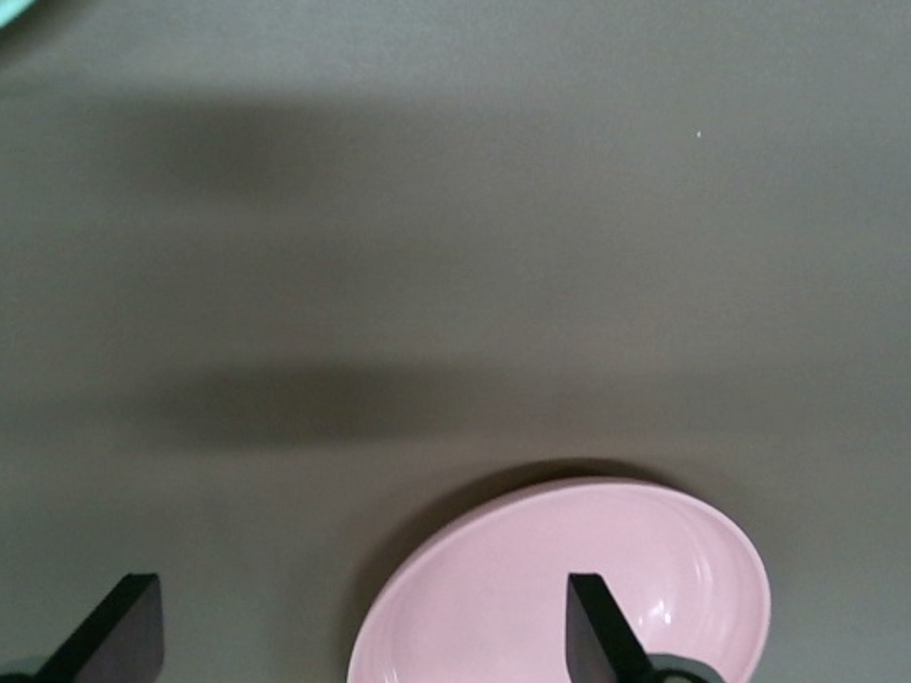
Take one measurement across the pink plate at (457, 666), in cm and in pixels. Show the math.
Physical span ≈ 18.3 cm
Edges: (349, 675), (755, 553)
Span in the image = √((755 - 349)² + (675 - 553)²) = 424 px
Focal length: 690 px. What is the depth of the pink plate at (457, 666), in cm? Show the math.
Distance from the camera = focal length × physical span / span in the image = 690 × 18.3 / 424 = 29.8 cm
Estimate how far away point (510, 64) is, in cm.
22.8
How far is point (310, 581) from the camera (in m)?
0.295
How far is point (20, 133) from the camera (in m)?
0.211
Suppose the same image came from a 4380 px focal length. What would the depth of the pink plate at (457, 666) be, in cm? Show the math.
Distance from the camera = focal length × physical span / span in the image = 4380 × 18.3 / 424 = 189.0 cm
